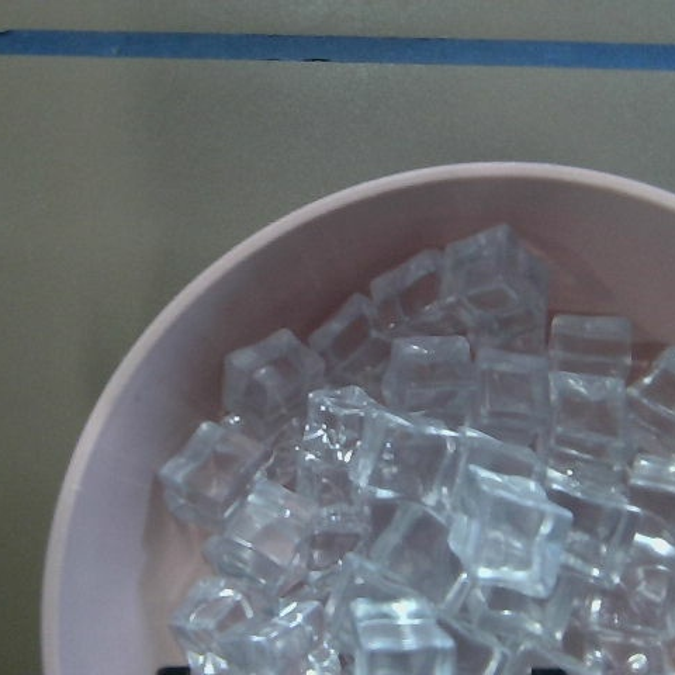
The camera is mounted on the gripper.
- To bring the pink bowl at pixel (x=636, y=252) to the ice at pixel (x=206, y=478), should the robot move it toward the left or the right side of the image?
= left
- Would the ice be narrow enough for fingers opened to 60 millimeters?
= yes
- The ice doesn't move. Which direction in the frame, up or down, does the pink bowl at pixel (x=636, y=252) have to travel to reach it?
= down
